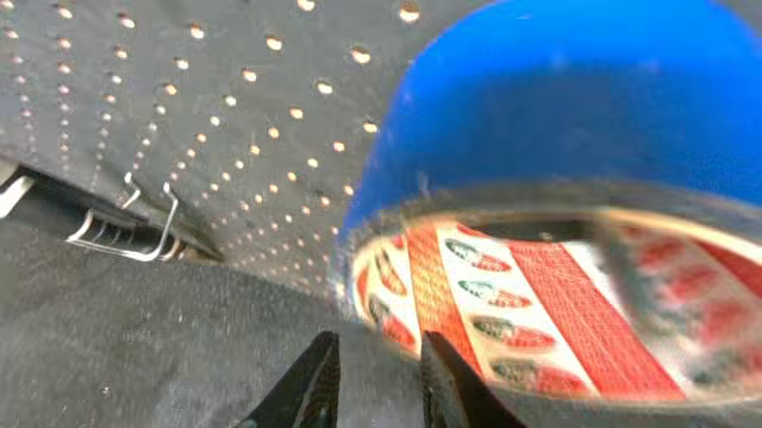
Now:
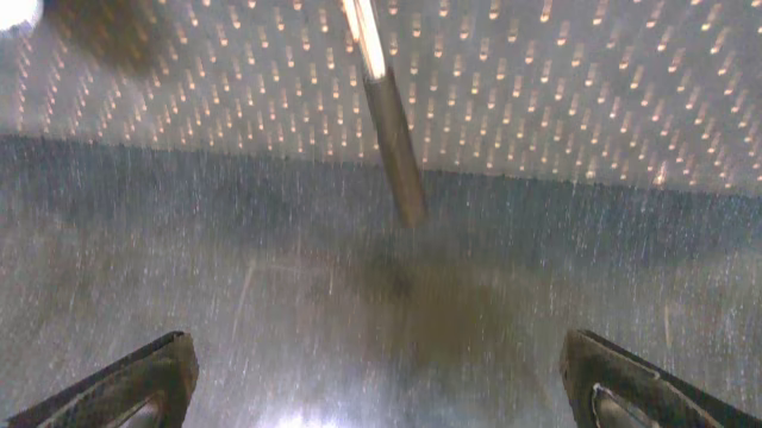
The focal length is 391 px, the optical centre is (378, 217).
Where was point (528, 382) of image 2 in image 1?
out of view
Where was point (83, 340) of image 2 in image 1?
out of view
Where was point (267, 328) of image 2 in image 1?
out of view
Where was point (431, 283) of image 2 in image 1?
out of view
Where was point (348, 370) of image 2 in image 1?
out of view
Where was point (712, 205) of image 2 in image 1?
out of view
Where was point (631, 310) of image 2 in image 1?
out of view
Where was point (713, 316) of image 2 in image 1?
out of view
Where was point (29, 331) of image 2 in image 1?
out of view
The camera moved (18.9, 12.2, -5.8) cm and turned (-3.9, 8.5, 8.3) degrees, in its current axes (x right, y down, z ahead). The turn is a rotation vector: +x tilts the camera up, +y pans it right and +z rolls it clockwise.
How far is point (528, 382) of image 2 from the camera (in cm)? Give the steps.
Match in image 1: out of view, so can't triangulate
Depth by eye ≈ 26.1 cm
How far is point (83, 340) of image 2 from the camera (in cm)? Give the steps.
Match in image 1: out of view, so can't triangulate
Depth by eye ≈ 28.6 cm
